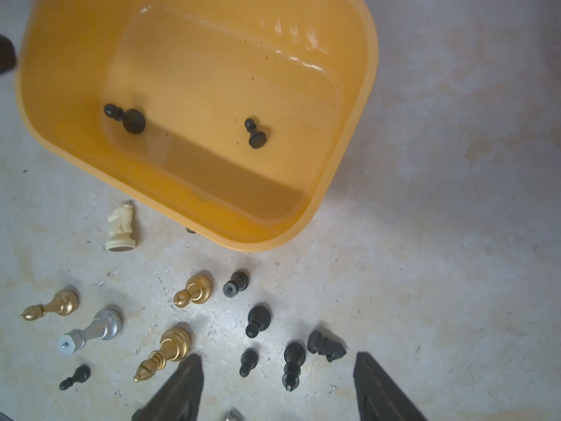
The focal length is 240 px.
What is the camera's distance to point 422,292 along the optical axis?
7.61 inches

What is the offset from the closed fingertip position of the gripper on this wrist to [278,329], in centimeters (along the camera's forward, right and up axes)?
(12.0, -0.2, -4.7)

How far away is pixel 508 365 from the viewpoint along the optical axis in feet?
0.600

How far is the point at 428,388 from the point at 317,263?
0.436ft

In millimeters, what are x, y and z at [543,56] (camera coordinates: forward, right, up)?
(182, 197, 107)

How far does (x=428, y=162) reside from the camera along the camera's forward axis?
194 mm

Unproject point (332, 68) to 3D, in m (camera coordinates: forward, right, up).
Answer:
(0.199, 0.043, 0.109)

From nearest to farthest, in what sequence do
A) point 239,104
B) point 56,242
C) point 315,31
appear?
point 315,31 → point 239,104 → point 56,242

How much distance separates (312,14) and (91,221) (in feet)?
0.889

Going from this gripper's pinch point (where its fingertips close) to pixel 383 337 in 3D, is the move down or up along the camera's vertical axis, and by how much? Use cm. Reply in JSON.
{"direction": "down", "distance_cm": 4.7}

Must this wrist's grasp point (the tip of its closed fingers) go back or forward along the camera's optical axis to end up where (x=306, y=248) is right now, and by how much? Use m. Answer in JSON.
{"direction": "forward", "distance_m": 0.116}

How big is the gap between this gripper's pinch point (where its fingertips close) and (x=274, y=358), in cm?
14.1

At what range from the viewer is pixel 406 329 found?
0.195 metres

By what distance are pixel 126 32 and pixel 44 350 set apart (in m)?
0.324

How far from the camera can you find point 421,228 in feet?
0.636

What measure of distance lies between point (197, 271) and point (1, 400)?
11.49 inches

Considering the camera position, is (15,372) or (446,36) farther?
(15,372)

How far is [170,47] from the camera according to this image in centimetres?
22.7

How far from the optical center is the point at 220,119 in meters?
0.219

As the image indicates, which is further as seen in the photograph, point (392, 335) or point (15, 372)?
point (15, 372)

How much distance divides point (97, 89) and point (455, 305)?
0.363 meters

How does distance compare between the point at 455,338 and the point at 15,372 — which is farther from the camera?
the point at 15,372

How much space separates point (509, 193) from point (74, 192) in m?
0.401

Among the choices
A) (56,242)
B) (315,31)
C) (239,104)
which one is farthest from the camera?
(56,242)

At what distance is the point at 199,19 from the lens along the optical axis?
22.2 centimetres

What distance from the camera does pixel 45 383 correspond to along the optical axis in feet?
0.836

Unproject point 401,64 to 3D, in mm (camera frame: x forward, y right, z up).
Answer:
(198, 99, 111)
